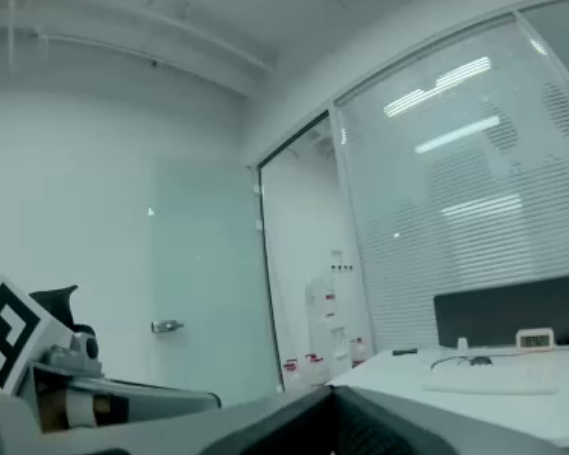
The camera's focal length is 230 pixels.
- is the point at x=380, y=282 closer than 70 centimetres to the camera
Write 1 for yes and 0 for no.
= 0
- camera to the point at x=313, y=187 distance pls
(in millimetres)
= 2988
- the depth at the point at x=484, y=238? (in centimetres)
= 73
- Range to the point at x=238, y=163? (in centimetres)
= 221
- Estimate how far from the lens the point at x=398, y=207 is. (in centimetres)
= 108
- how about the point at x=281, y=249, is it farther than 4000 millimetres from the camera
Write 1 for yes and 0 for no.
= 0
